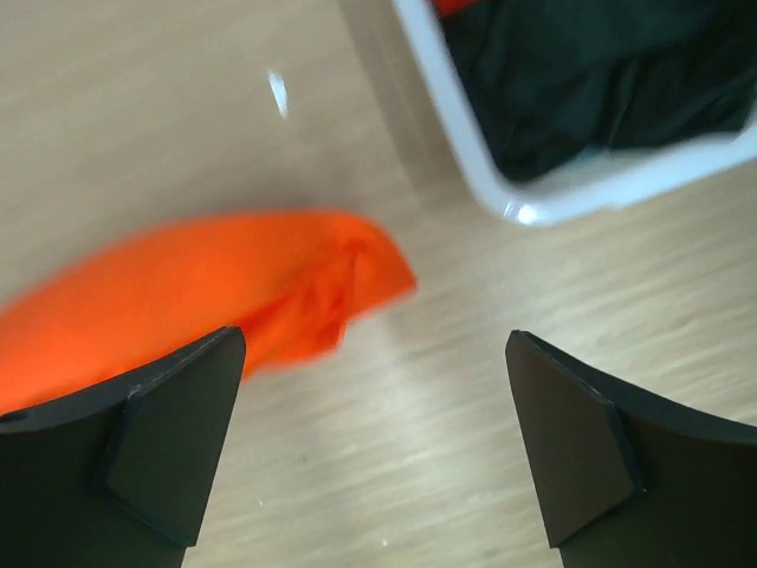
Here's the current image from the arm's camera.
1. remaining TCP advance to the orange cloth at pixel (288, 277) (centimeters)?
roughly 13.4 cm
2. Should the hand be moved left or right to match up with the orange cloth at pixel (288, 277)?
left
